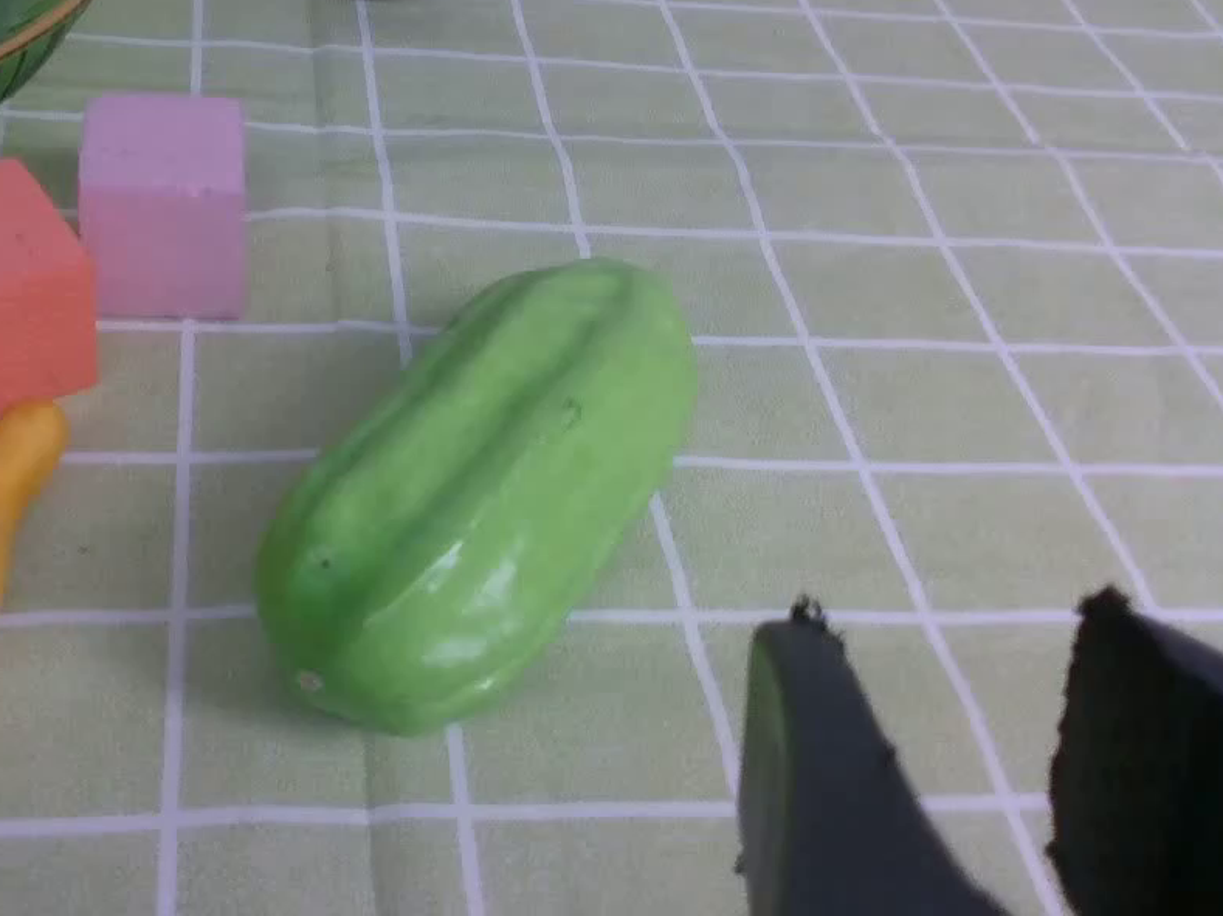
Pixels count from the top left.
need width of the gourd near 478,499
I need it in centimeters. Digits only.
4.8
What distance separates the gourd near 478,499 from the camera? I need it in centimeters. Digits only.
22.4
